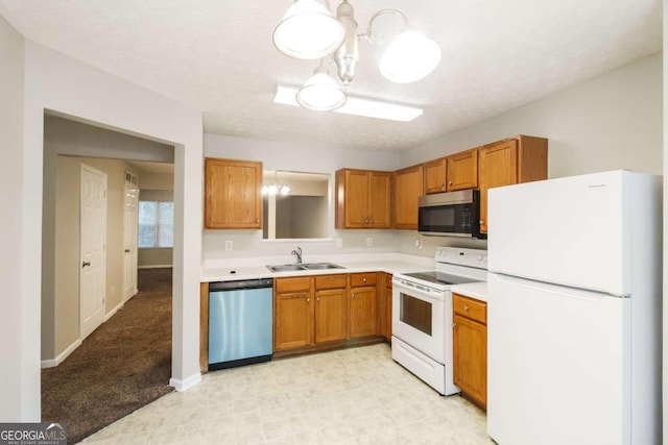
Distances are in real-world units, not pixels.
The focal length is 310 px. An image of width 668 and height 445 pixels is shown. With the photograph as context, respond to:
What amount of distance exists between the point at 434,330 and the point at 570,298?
128 cm

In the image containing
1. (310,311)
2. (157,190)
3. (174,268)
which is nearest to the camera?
(174,268)

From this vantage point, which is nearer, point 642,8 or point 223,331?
point 642,8

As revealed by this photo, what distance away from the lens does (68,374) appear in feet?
9.22

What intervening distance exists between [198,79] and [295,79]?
2.30 feet

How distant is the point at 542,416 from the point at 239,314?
246 centimetres

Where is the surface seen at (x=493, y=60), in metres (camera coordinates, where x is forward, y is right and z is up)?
(1.94, 1.00, 1.01)

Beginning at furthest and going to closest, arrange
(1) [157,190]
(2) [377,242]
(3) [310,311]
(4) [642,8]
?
(1) [157,190], (2) [377,242], (3) [310,311], (4) [642,8]

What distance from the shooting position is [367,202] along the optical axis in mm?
3961

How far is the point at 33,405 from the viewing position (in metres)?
1.80

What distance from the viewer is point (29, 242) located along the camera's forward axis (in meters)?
1.75

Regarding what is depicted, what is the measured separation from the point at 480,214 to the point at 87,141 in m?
3.54

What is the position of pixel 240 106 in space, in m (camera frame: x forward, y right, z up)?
(2.71, -0.82, 1.02)

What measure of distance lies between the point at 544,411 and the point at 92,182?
485cm

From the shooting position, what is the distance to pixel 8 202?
63.4 inches

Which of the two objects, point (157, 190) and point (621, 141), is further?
point (157, 190)

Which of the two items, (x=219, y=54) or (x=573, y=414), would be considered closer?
(x=573, y=414)

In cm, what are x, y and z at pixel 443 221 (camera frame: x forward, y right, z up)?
(305, 108, 1)

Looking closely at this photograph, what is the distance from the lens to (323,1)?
1.39 m

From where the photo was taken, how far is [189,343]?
2717 mm

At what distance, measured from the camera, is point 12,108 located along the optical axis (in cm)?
162

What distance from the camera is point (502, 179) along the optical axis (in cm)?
246

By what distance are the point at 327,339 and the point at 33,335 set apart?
2.39 meters
